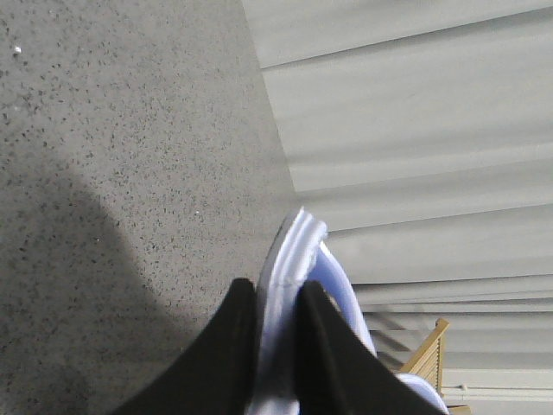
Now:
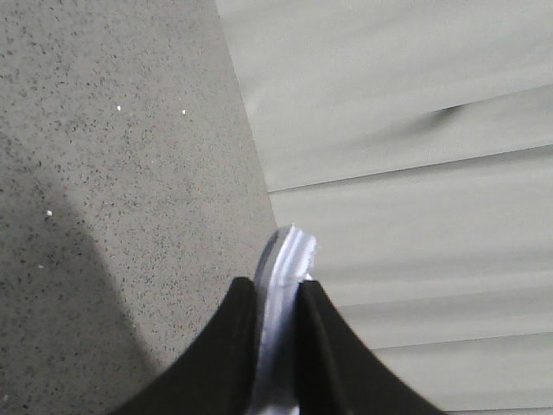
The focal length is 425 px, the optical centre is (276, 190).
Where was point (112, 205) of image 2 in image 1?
[93, 55]
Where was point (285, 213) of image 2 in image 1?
[281, 93]
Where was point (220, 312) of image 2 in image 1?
on the gripper
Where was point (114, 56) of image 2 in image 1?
out of view
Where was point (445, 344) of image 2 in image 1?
[436, 219]
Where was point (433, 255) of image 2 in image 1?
[430, 131]
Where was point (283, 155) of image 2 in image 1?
[276, 25]
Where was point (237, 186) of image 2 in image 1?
[227, 57]
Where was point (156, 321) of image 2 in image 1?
[154, 182]
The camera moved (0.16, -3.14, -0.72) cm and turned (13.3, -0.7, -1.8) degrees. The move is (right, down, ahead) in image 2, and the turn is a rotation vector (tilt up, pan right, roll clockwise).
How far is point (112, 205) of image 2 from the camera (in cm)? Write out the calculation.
Match in image 1: (93, 55)
Lens distortion: small
Corrected for the turn = (93, 55) rotated by (-13.3, 0.7, 1.8) degrees = (110, 153)
Shift in y = 153 − 205 = -52 px
Pixels from centre = 153 − 190 = -37 px
Depth = (focal length × move down − pixels from centre × move ahead) ÷ shift = (425 × (-3.14) − (-37) × (-0.72)) ÷ (-52) = (-1334.5 − 26.64) ÷ (-52) = -1361.14 ÷ (-52) = 26.2 cm
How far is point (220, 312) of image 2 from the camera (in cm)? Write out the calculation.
Match in image 1: it moves with the camera, so can't triangulate
Depth by eye ≈ 9.3 cm
